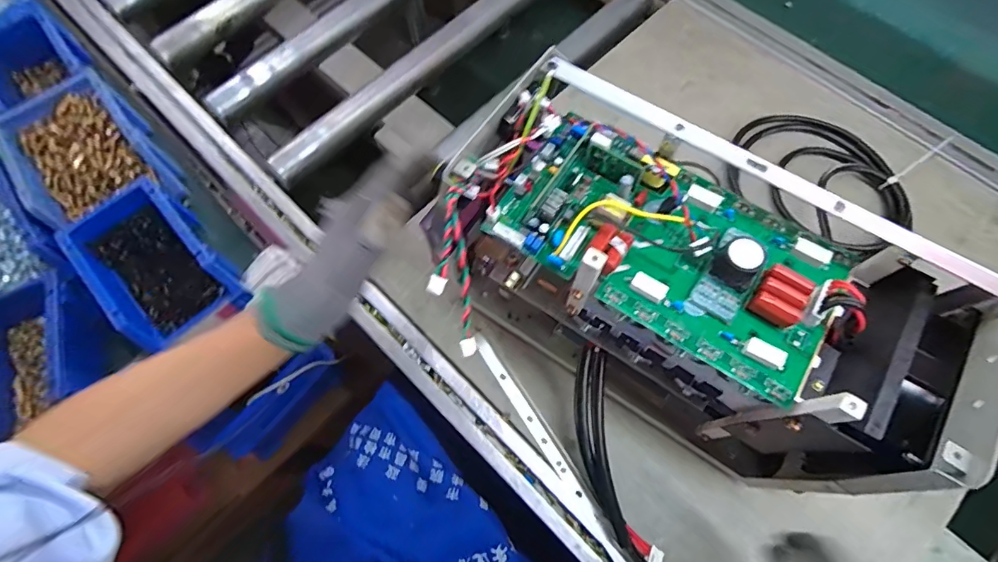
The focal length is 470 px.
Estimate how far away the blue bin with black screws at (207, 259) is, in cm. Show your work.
Edges: (109, 198), (195, 326)
True span ~ 15.2 cm
Span in the image = sqrt((195 - 109)**2 + (326 - 198)**2) = 154 px
Distance from the camera = focal length * true span / span in the image = 470 * 15.2 / 154 = 46.4 cm
